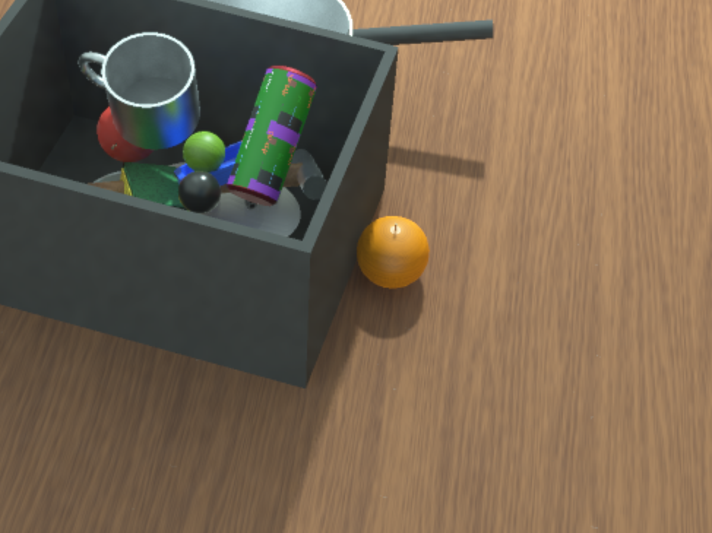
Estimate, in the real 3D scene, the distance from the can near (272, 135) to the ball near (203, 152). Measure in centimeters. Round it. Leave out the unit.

8

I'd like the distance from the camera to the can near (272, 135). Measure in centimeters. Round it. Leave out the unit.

126

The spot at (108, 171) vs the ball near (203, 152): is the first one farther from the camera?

Yes

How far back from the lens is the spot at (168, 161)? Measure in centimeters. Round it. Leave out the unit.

152

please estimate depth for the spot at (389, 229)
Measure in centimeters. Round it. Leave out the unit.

137

